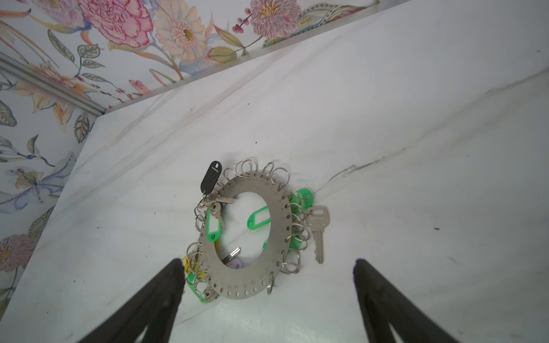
Query: For a viewer looking at a mirror reflection of this photo, which item sits on the left-hand side, the larger silver key seen at 317,213 or the black-tagged key seen at 214,170?
Result: the larger silver key
Query: Which piece, left or right, would the black-tagged key seen at 214,170 land in if the picture were sliced top to bottom at a point between the larger silver key seen at 317,213 and the black-tagged key seen at 214,170?
Result: left
